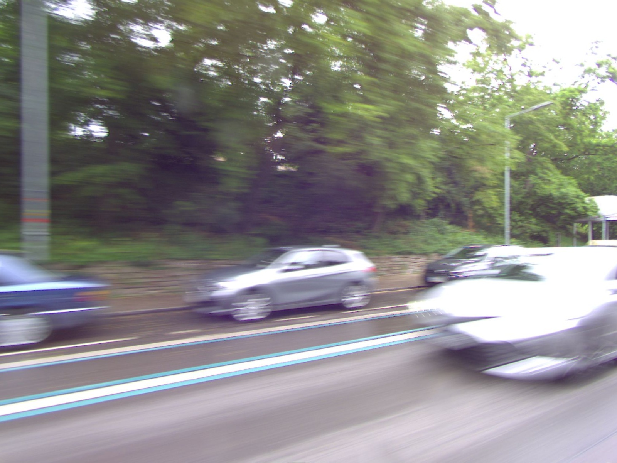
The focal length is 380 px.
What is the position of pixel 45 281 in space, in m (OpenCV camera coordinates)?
(-4.03, 0.74, 5.74)

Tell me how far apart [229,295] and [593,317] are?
5.54 meters

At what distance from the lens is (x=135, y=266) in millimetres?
10051

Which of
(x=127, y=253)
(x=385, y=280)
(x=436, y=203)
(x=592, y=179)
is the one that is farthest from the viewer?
(x=592, y=179)

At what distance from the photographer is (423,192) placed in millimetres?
19936

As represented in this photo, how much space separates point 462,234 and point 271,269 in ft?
53.7

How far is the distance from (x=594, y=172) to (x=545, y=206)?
44.8 feet

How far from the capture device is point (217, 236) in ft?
44.1

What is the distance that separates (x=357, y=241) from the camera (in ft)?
54.3

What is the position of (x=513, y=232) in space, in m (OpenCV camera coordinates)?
(13.51, 0.05, 25.32)

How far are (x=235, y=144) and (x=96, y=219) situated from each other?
570 cm

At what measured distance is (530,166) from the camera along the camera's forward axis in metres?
27.6

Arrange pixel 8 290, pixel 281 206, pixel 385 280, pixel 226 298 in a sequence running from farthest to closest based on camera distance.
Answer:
pixel 281 206, pixel 385 280, pixel 226 298, pixel 8 290

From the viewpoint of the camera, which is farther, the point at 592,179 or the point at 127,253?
the point at 592,179

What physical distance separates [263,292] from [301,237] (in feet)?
25.5

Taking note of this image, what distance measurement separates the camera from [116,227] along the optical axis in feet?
39.7

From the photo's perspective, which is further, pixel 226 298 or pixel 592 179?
pixel 592 179

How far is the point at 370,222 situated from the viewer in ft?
61.0

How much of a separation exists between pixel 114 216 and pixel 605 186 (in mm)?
37030

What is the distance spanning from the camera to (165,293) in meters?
10.0

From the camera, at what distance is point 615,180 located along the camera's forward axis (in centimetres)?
3272

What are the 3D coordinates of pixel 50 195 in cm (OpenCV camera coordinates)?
(-885, -120, 1286)

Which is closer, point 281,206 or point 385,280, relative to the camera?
point 385,280
